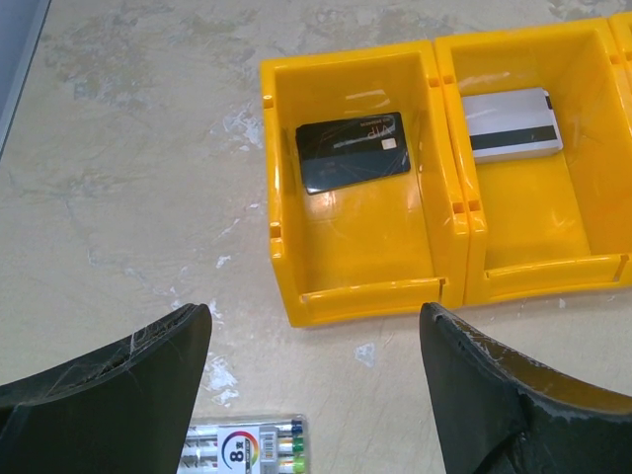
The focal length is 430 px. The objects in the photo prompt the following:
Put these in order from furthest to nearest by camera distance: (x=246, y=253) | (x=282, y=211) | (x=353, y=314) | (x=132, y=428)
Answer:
(x=246, y=253)
(x=353, y=314)
(x=282, y=211)
(x=132, y=428)

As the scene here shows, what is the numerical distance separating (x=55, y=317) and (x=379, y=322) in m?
0.257

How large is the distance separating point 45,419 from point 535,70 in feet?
1.169

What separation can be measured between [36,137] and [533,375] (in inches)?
17.38

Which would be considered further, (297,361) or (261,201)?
(261,201)

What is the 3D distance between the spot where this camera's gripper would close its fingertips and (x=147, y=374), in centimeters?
6.3

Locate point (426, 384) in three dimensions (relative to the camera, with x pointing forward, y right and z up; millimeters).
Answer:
(302, 80, -107)

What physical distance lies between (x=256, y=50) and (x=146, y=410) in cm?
35.9

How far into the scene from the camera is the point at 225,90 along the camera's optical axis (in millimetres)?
381

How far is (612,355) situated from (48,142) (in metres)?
0.492

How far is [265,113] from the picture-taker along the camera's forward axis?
0.923 ft

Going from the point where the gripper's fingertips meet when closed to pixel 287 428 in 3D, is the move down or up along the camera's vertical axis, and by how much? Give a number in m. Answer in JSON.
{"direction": "down", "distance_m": 0.107}

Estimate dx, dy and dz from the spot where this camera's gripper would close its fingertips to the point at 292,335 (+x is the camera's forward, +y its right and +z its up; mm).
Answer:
(173, -16, -48)

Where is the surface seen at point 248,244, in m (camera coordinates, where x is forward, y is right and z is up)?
(0.343, -0.054, -0.006)

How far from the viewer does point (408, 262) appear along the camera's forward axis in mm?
325

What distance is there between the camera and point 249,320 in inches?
12.89

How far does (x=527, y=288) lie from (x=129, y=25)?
420mm

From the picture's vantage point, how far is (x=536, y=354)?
299 millimetres

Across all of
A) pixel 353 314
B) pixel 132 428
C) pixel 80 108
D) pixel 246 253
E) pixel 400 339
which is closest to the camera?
pixel 132 428

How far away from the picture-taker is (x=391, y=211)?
33.6cm

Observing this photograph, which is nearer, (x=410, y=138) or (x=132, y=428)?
(x=132, y=428)

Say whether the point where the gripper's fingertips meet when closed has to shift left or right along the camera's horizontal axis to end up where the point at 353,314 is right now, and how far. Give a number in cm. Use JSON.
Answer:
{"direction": "right", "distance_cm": 2.6}

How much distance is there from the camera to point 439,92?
0.274 meters

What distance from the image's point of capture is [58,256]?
1.173ft

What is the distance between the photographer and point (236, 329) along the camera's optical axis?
32.7 centimetres

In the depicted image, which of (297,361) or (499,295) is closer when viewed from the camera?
(499,295)

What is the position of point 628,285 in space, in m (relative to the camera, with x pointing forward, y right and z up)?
(0.275, 0.212, -0.033)
